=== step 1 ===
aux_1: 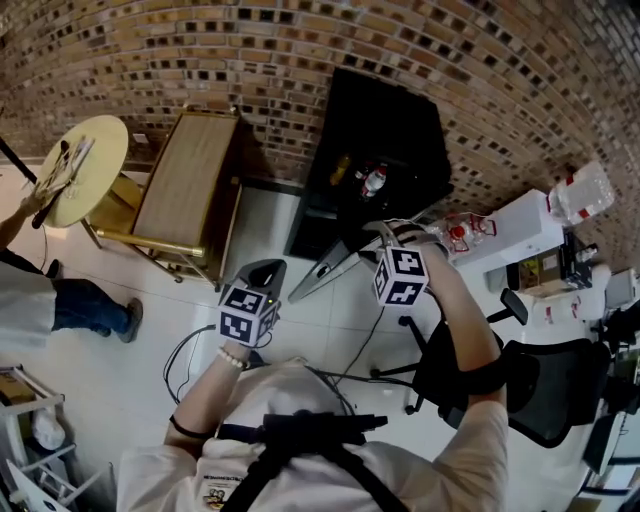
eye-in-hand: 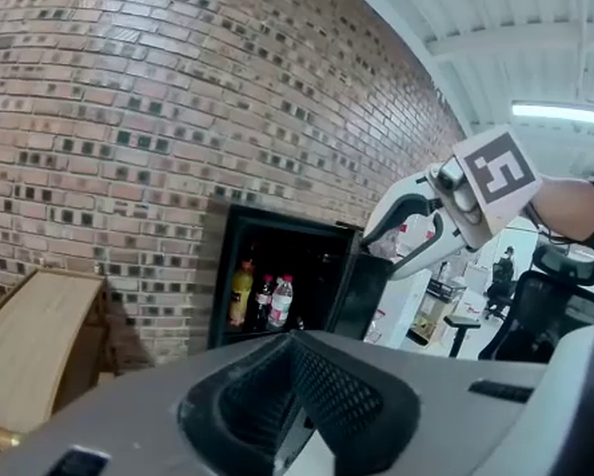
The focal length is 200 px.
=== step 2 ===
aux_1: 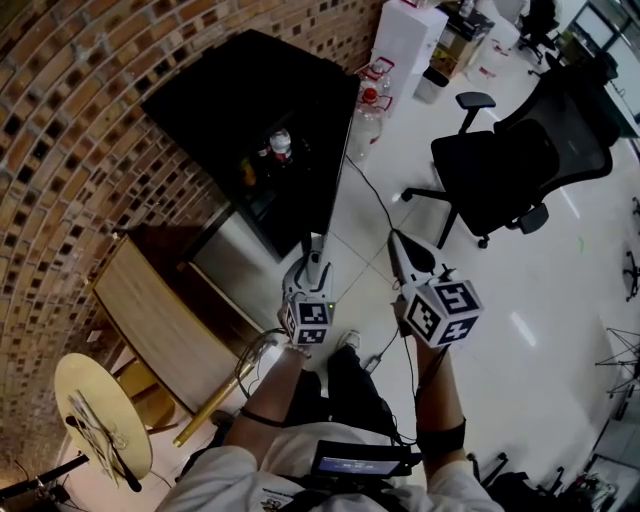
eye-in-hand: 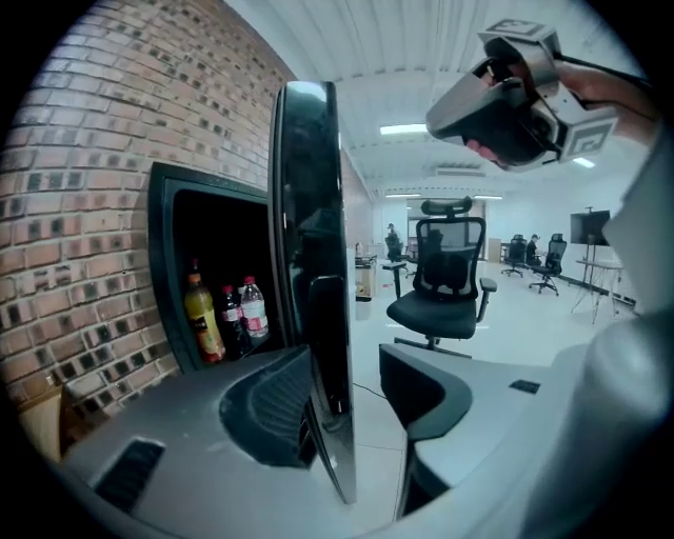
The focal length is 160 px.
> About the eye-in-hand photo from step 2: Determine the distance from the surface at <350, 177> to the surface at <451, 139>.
The actual distance between the surface at <350, 177> and the surface at <451, 139> is close to 294.4 centimetres.
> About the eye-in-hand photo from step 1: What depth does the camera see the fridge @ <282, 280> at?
Measured from the camera, the fridge @ <282, 280> is 65.1 centimetres away.
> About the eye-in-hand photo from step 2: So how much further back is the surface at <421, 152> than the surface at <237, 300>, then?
From the viewpoint, the surface at <421, 152> is farther than the surface at <237, 300> by approximately 249.5 centimetres.
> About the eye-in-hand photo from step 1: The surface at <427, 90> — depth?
The image puts the surface at <427, 90> at a depth of 129.5 centimetres.
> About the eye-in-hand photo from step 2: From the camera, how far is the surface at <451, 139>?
The surface at <451, 139> lies at roughly 11.8 centimetres from the camera.
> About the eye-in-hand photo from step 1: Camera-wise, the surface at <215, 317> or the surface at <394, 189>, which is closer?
The nearer to the camera, of the surface at <215, 317> and the surface at <394, 189>, is the surface at <394, 189>.
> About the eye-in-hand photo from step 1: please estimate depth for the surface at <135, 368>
The distance between the lens and the surface at <135, 368> is 72.5 centimetres.
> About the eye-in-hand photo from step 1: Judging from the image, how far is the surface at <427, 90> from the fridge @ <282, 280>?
The distance of the surface at <427, 90> from the fridge @ <282, 280> is about 191.0 centimetres.
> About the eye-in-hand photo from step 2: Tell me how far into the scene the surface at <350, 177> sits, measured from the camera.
The distance from the camera to the surface at <350, 177> is 267.3 centimetres.
